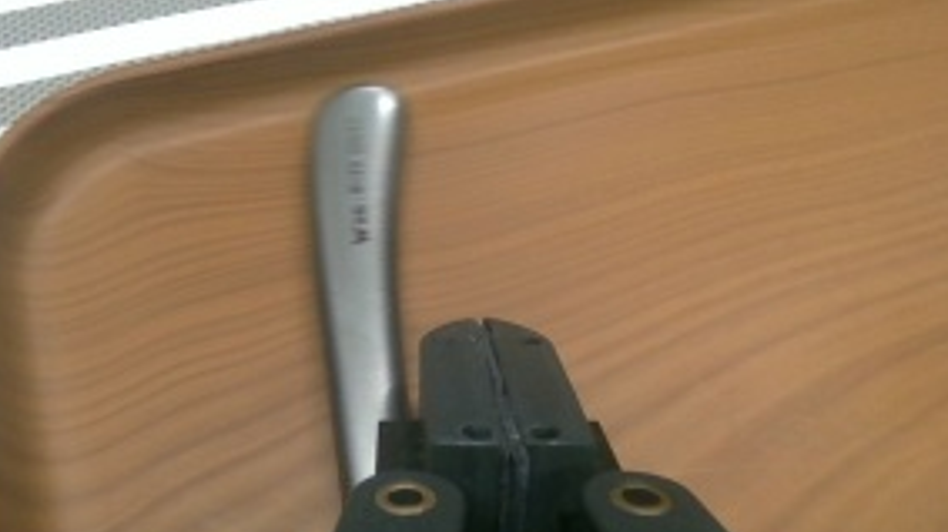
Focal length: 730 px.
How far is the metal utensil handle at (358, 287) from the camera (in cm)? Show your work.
Physical size ≈ 1.2 cm
Edges: (324, 288), (394, 287)
Size in pixels = √((394 - 324)² + (288 - 287)²) = 70 px
Depth = focal length × physical size / size in pixels = 730 × 1.2 / 70 = 12.5 cm
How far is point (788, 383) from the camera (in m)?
0.119
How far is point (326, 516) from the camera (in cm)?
10.6
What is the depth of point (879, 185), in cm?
14.0
